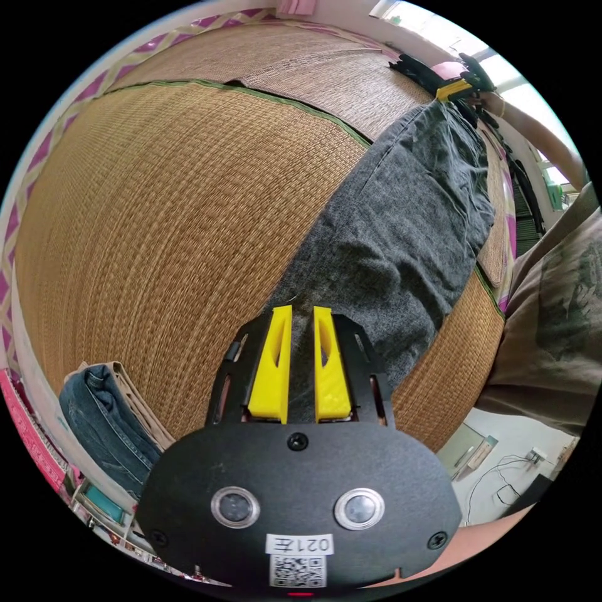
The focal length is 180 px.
Where along the depth axis is pixel (x=157, y=272), counting from the camera? Answer: Approximately 0.188 m
depth of pixel (x=176, y=380) Answer: Approximately 0.206 m
Camera-to-pixel (x=233, y=163) range? Answer: Approximately 0.190 m
Looking at this photo, what's the depth of pixel (x=253, y=276)? Answer: Approximately 0.214 m
Please compute the straight-line distance between pixel (x=157, y=272) and pixel (x=261, y=172). Answer: Approximately 0.196 m
From this vantage point, how far off is pixel (x=261, y=172)? Answer: Approximately 0.199 m
Estimate depth: pixel (x=177, y=281). Answer: Approximately 0.194 m
